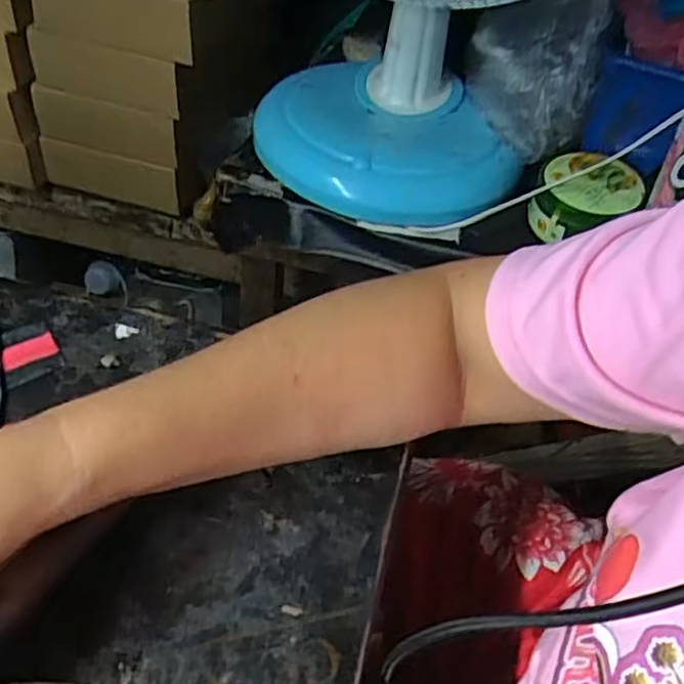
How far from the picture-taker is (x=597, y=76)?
0.70 meters

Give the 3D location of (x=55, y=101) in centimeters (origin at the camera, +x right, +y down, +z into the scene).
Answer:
(-36.4, -30.6, 88.6)

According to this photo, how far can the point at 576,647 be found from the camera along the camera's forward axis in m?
0.35

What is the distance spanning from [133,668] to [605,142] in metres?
0.63

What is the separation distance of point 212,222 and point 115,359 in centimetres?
35.6

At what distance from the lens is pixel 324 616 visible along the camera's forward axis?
0.31 metres

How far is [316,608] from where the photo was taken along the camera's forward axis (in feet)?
1.02

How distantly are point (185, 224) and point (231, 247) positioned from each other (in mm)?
258

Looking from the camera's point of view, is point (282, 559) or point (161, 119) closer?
point (282, 559)

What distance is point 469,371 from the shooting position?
365 millimetres

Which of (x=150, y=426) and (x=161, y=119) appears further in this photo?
(x=161, y=119)

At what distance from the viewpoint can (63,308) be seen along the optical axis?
43.0 cm

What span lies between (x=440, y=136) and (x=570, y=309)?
0.47 m

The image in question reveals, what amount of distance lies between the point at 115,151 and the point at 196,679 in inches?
30.40

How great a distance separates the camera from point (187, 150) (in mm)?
917

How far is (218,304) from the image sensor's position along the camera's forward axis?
1.03 m

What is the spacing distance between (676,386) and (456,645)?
0.853ft

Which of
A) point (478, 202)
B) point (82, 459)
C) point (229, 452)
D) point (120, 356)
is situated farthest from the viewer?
point (478, 202)

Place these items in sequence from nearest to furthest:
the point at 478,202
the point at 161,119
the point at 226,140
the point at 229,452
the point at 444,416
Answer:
the point at 229,452
the point at 444,416
the point at 478,202
the point at 161,119
the point at 226,140

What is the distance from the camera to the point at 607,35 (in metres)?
0.69

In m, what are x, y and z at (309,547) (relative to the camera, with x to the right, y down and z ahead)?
(-0.015, 0.097, 0.330)

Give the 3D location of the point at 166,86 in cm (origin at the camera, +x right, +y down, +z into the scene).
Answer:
(-20.7, -30.0, 81.9)

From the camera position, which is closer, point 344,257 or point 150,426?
point 150,426
